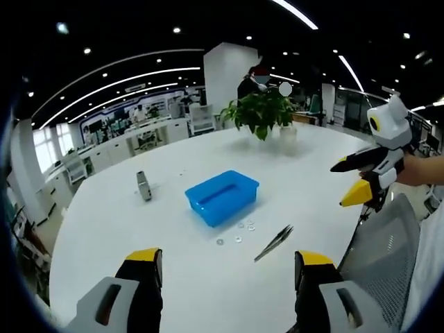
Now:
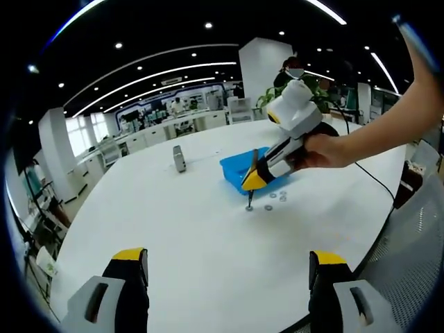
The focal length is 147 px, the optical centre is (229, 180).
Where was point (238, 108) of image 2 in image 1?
[199, 116]
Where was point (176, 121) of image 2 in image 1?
[139, 132]
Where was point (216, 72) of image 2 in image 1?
[180, 78]
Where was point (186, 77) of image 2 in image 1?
[149, 83]
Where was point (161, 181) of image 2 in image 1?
[129, 211]
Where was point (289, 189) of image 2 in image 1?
[256, 216]
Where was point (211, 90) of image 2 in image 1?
[173, 96]
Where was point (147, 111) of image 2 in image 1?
[110, 120]
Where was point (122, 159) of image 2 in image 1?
[88, 181]
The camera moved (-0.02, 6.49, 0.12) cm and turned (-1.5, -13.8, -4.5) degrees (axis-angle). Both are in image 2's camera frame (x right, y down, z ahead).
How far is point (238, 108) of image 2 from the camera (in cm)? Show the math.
Match in image 1: (199, 116)
Lens distortion: too large to triangulate
Estimated depth ≈ 267.2 cm
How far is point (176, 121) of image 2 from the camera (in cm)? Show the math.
Match in image 1: (139, 132)
Lens distortion: too large to triangulate
Estimated depth ≈ 261.1 cm
